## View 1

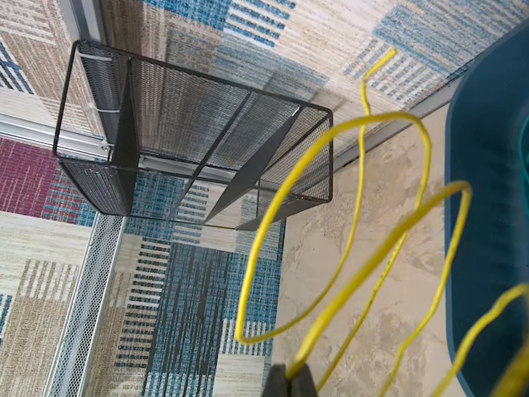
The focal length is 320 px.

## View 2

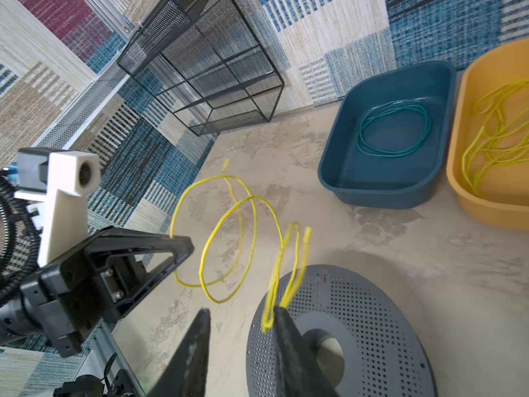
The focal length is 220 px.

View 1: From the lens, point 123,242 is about 714 millimeters away.
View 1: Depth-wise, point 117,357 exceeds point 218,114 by 113 millimeters.
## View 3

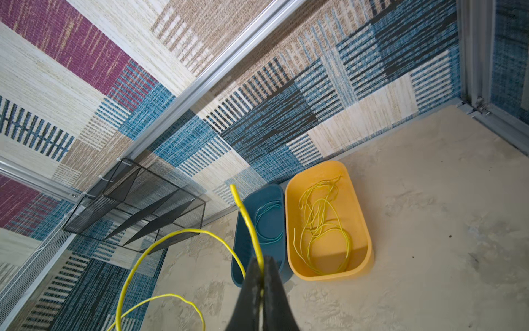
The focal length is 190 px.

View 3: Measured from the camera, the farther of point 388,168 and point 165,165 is point 165,165.
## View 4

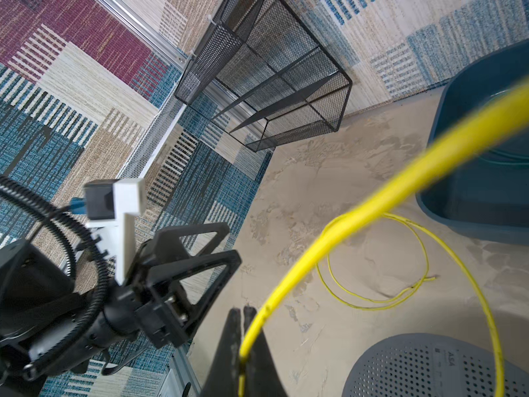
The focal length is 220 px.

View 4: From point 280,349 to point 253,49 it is 642 millimeters.
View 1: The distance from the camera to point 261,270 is 792 millimeters.
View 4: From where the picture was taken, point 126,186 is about 181 millimeters away.
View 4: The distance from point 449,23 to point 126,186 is 532 millimeters.
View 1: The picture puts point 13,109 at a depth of 633 millimeters.
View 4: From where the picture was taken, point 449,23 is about 391 millimeters away.
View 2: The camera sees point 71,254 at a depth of 155 millimeters.
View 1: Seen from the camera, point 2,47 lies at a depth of 453 millimeters.
